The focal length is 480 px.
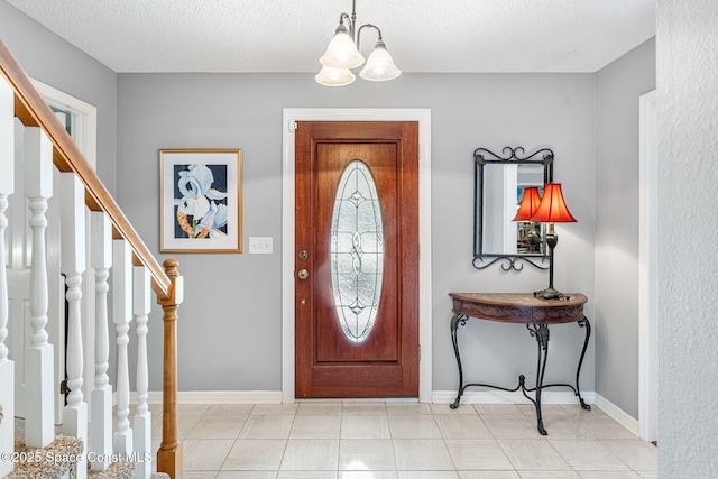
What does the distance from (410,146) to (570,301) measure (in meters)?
1.50

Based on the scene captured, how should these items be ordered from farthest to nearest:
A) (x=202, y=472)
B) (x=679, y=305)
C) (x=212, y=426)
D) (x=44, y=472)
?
1. (x=212, y=426)
2. (x=202, y=472)
3. (x=44, y=472)
4. (x=679, y=305)

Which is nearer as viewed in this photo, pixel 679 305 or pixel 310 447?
pixel 679 305

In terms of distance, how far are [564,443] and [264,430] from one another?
1816mm

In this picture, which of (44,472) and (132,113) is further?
(132,113)

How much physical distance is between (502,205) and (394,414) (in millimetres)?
1649

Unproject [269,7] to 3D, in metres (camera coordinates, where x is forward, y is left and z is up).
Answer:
(2.47, 0.46, 1.20)

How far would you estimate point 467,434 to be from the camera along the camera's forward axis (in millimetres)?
2922

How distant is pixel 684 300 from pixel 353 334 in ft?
9.11

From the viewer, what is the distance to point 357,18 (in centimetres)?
261

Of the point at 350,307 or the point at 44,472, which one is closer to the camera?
the point at 44,472

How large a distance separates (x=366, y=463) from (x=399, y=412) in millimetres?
783

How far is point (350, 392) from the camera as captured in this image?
3451 mm

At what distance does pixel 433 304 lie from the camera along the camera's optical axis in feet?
11.3

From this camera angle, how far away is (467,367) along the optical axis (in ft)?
11.3

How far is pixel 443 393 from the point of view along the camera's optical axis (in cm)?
346

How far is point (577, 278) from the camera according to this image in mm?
3445

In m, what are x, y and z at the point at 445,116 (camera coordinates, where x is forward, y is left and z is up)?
(3.45, -0.63, 0.89)

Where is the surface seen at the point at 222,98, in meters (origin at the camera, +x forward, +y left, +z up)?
(3.44, 0.99, 1.02)

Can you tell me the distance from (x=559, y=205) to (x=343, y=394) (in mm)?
1972

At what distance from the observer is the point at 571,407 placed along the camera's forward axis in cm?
338

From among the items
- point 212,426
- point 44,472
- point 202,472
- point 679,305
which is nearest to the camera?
point 679,305

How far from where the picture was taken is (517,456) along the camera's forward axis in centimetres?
264
